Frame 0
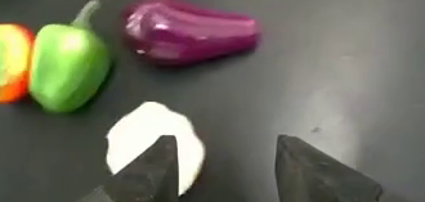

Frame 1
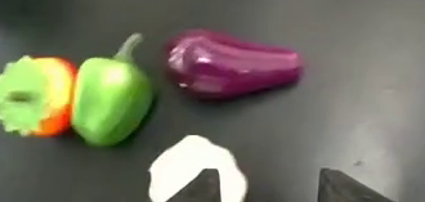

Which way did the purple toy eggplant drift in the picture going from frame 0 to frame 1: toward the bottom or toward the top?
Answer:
Toward the bottom.
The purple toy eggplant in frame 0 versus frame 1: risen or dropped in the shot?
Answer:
Risen.
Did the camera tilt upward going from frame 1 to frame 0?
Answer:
No.
